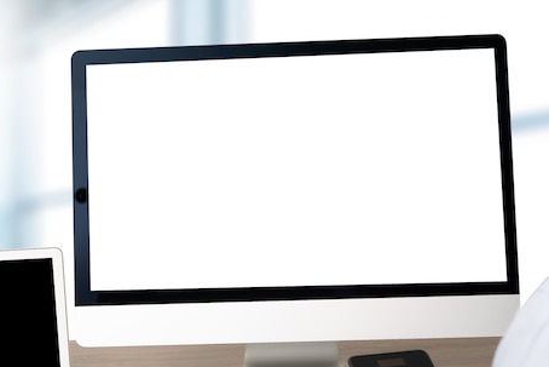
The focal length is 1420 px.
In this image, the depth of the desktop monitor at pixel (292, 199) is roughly 2.03 m.
